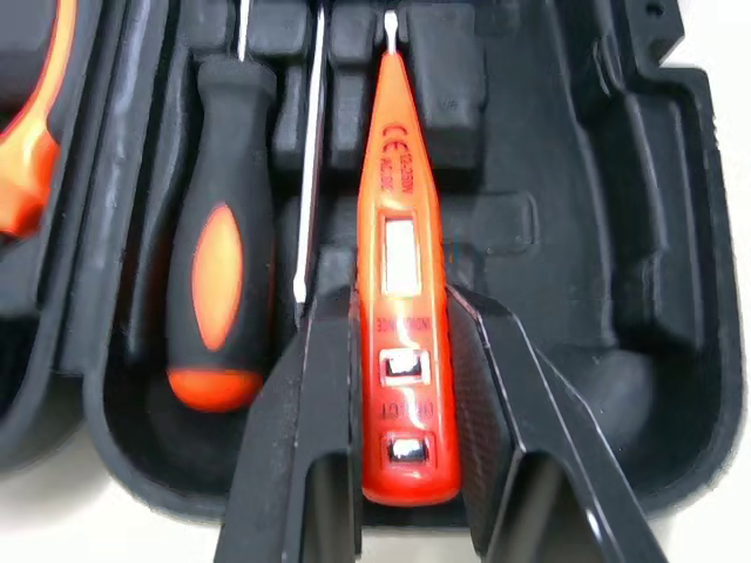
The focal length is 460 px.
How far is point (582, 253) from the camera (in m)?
0.13
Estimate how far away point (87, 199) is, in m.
0.12
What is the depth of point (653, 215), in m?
0.12
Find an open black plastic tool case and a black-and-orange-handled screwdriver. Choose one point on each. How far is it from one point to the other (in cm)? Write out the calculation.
Open black plastic tool case: at (609, 236), depth ≈ 12.9 cm
Black-and-orange-handled screwdriver: at (220, 282), depth ≈ 10.9 cm
Gap in the image plane ≈ 10.3 cm
Depth gap = 12.9 − 10.9 = 2.0 cm
Distance = √(gap in the image plane² + depth gap²) = √(10.3² + 2.0²) = 10.5 cm
